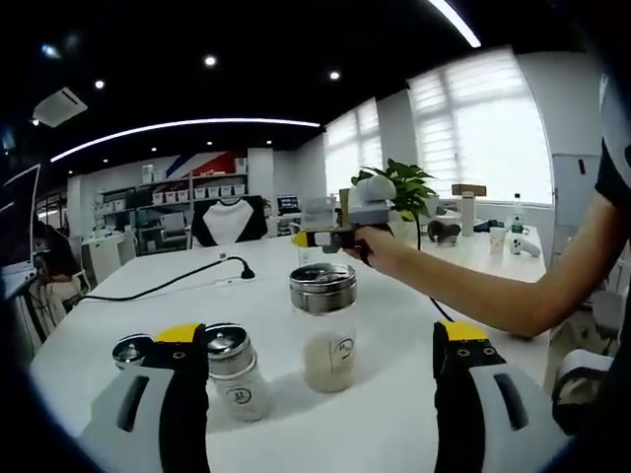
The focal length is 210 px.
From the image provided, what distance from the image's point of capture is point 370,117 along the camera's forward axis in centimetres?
302.5

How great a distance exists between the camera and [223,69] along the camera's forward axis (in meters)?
1.990

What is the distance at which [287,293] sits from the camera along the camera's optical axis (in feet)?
1.368

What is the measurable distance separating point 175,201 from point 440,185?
5.282 m

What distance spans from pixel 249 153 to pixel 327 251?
5388 millimetres

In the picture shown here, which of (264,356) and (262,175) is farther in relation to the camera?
(262,175)

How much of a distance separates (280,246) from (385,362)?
0.752m

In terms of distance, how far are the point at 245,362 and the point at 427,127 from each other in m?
2.910

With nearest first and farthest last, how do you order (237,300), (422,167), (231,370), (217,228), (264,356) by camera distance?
(231,370) < (264,356) < (237,300) < (217,228) < (422,167)

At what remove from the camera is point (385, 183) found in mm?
290

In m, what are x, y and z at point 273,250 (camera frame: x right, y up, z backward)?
(-0.195, -0.063, -0.822)

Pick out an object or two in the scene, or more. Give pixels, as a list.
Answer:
- black cable [169, 285]

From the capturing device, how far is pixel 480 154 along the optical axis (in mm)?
1645

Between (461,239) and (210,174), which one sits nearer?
(461,239)

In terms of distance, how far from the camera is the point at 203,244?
42.00 inches

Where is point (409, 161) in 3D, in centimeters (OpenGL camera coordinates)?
(119.4, 100.8, -251.7)

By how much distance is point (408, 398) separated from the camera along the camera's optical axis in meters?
0.139

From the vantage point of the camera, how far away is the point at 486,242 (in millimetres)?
715
